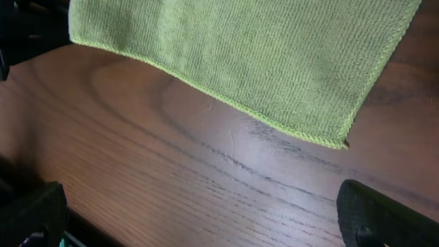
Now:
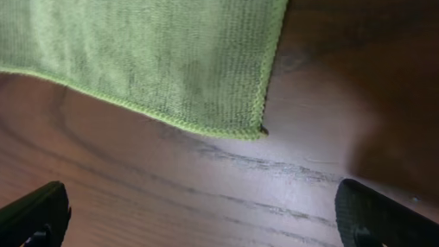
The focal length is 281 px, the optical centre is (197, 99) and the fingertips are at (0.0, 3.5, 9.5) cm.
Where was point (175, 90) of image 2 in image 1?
[278, 100]
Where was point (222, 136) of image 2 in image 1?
[313, 142]
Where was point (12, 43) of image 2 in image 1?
[139, 35]
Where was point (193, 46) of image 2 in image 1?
[304, 70]
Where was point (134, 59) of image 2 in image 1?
[248, 69]
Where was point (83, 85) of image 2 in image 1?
[193, 80]
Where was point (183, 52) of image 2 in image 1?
[294, 73]
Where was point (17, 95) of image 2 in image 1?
[122, 75]
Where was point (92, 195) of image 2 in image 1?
[172, 169]
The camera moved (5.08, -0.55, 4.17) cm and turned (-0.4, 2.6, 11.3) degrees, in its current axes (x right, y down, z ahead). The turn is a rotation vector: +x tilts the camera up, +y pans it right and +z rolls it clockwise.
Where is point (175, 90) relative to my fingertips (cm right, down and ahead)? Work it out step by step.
In image 1: (278, 100)
Lens distortion: small
With the camera's turn undone = (278, 100) rotated by (0.4, -2.6, -11.3) degrees = (263, 84)
Shift in x = 263 - 175 = 88 px
Pixels from centre = 263 - 197 = 66 px
Depth = (focal length * move right - pixels from centre * move ahead) / shift = (281 * 5.08 - 66 * 4.17) / 88 = (1427.48 - 275.22) / 88 = 1152.26 / 88 = 13.1 cm
Right of the camera = (x - centre x) * depth / focal length = (175 - 197) * 13.1 / 281 = -1.0 cm
Down from the camera = (y - centre y) * depth / focal length = (90 - 99) * 13.1 / 281 = -0.4 cm
Offset = (right, down, depth) - fingertips = (-1.0, -0.4, 13.1) - (0.0, 3.5, 9.5) = (-1.0, -3.9, 3.6) cm
If I closed now, would that point be between the fingertips? no
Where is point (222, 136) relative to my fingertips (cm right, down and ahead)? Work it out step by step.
In image 1: (313, 142)
Lens distortion: small
With the camera's turn undone = (313, 142) rotated by (0.4, -2.6, -11.3) degrees = (304, 117)
Shift in x = 304 - 222 = 82 px
Pixels from centre = 304 - 197 = 107 px
Depth = (focal length * move right - pixels from centre * move ahead) / shift = (281 * 5.08 - 107 * 4.17) / 82 = (1427.48 - 446.19) / 82 = 981.29 / 82 = 12.0 cm
Right of the camera = (x - centre x) * depth / focal length = (222 - 197) * 12.0 / 281 = 1.1 cm
Down from the camera = (y - centre y) * depth / focal length = (136 - 99) * 12.0 / 281 = 1.6 cm
Offset = (right, down, depth) - fingertips = (1.1, 1.6, 12.0) - (0.0, 3.5, 9.5) = (1.1, -1.9, 2.5) cm
If I closed now, would that point be between the fingertips? no
